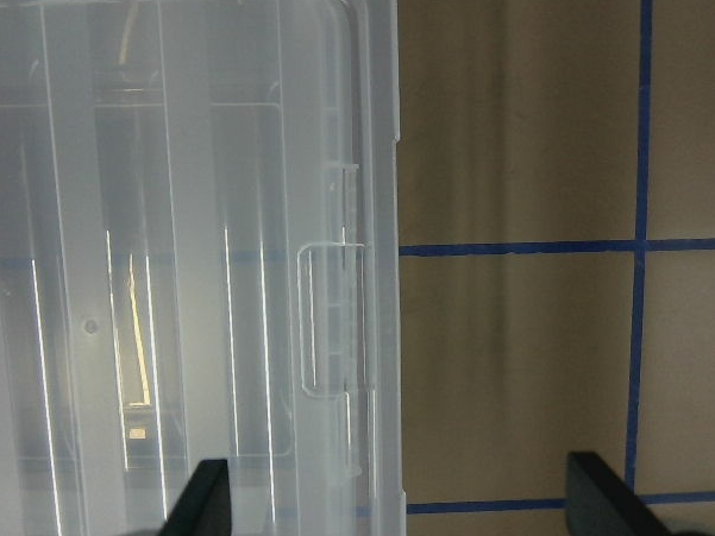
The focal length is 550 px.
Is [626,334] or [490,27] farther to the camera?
[626,334]

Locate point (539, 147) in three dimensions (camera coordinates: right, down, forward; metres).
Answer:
(0.156, -0.103, 0.475)

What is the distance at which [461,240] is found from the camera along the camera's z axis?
0.483 m

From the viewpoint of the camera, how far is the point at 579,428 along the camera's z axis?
0.508 metres

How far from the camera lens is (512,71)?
46.7 cm

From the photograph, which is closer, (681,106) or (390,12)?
(390,12)

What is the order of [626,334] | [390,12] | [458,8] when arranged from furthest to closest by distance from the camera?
[626,334] > [458,8] > [390,12]

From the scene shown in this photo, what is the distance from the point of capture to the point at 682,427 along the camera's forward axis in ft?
1.677

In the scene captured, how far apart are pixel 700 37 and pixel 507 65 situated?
0.547 ft

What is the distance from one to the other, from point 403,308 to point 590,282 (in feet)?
0.548

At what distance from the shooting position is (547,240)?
19.13 inches

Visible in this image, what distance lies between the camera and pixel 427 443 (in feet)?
1.657

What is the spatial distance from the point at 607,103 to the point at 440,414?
1.006ft

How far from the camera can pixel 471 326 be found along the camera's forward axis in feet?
1.618

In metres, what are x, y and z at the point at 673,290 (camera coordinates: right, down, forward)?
(0.282, 0.020, 0.495)

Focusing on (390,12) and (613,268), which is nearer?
(390,12)

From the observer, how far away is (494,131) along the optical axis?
0.472 meters

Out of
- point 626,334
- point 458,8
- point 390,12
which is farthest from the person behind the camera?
point 626,334

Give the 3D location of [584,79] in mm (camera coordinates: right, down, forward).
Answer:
(192, -160, 469)

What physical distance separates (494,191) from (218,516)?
398 mm

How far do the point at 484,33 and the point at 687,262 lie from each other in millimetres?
268

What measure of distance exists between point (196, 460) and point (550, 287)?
0.331m

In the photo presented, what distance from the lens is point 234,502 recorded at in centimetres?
44.8
